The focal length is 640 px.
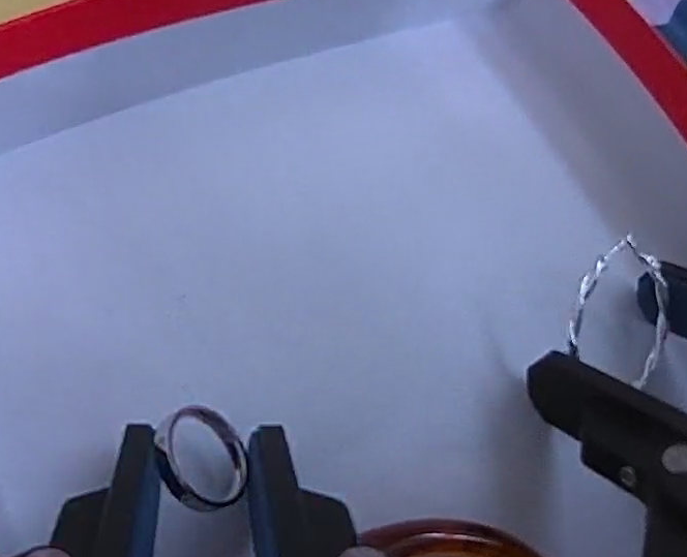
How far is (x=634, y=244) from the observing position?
0.174 metres

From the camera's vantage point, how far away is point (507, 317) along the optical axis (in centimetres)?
15.3

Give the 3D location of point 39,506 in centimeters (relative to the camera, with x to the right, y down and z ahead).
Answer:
(-5.7, 4.5, 10.7)

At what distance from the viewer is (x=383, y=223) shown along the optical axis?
0.157 meters

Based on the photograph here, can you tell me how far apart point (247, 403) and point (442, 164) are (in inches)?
3.34

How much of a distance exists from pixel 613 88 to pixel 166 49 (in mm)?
135

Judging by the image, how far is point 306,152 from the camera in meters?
0.162

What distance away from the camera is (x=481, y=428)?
5.46 inches

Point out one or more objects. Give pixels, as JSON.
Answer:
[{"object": "small silver ring", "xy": [204, 473]}]

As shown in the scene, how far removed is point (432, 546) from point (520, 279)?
0.073 meters

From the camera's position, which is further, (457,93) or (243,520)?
(457,93)

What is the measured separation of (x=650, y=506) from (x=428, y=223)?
0.289 feet

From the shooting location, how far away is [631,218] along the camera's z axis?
178 millimetres

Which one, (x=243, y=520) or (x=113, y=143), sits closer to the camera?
(x=243, y=520)

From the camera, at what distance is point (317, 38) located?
172mm

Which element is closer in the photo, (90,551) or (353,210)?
(90,551)

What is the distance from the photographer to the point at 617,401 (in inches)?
4.73

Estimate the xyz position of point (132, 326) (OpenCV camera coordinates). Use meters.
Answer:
(-0.044, 0.010, 0.129)
